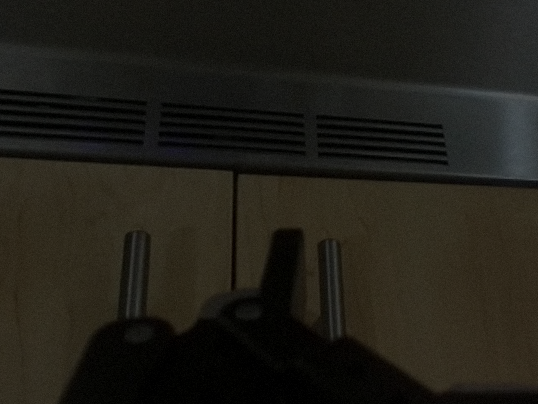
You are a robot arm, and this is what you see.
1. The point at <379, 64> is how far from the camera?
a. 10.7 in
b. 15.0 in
b. 15.0 in
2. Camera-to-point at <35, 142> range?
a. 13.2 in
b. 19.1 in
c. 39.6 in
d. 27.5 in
a. 13.2 in
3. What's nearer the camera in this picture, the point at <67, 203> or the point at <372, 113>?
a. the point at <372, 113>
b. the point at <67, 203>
b. the point at <67, 203>
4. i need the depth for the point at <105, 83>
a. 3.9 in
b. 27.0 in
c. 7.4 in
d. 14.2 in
d. 14.2 in
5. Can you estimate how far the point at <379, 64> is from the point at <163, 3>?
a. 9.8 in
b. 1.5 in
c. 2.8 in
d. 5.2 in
d. 5.2 in
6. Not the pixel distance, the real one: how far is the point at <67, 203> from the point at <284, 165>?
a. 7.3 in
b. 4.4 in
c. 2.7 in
b. 4.4 in
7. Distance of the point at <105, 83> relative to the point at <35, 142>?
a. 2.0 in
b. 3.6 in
a. 2.0 in
